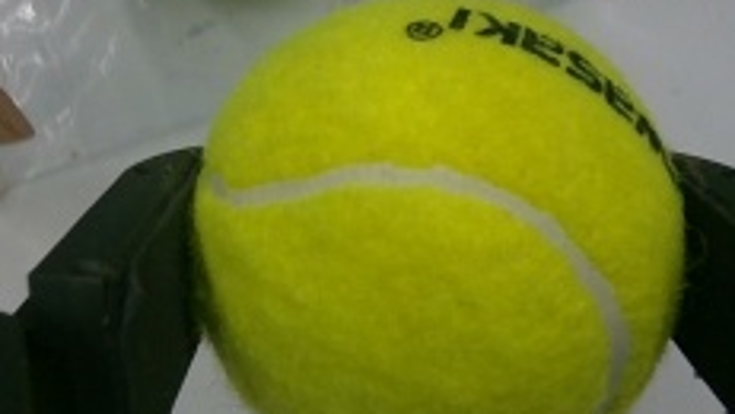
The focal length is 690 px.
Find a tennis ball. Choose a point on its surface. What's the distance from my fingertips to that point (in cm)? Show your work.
Where the fingertips would meet: pixel (422, 195), depth ≈ 11.2 cm
Tennis ball: pixel (440, 202), depth ≈ 7.0 cm
Forward = object depth - fingertip depth = 7.0 - 11.2 = -4.2 cm
Right of the fingertips ≈ -0.1 cm
Down from the fingertips ≈ -0.2 cm
Straight-line distance = sqrt(forward^2 + right^2 + down^2) = sqrt((-4.2)^2 + (-0.1)^2 + (-0.2)^2) = 4.2 cm
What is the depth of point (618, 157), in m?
0.08
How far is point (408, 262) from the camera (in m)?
0.07
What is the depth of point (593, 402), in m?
0.08
